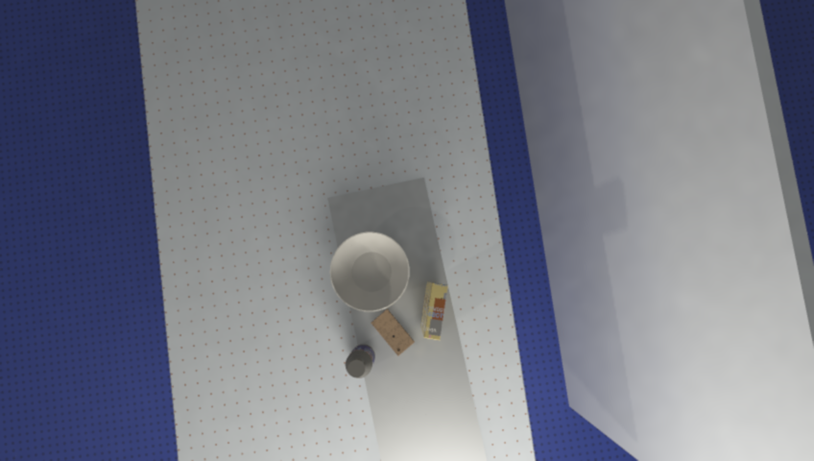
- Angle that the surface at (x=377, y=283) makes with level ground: 1 degree
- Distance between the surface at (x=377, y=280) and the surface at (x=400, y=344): 13cm
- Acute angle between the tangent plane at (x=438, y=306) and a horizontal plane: 0 degrees
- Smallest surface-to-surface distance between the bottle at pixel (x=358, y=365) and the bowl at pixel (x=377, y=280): 7cm
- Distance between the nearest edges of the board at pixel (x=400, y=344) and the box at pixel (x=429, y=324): 3cm
